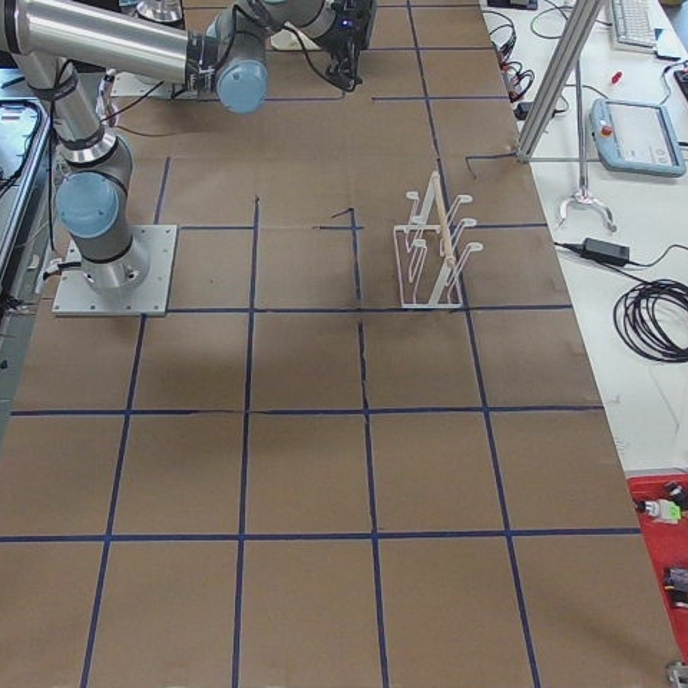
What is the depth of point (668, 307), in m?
1.260
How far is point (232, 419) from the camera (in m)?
1.056
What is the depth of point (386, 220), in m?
1.307
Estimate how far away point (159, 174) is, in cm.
139.1
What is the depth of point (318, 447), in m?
1.025
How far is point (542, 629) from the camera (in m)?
0.867
